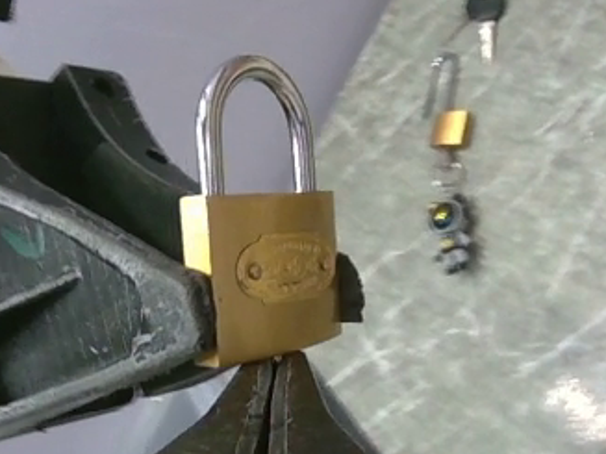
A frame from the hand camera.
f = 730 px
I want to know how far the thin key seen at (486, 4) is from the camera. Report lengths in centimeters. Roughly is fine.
54 centimeters
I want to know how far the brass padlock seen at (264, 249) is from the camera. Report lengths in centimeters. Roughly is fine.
14 centimeters
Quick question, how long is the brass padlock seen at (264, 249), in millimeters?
57 millimeters
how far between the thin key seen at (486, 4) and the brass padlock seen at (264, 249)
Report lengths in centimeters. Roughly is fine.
47 centimeters
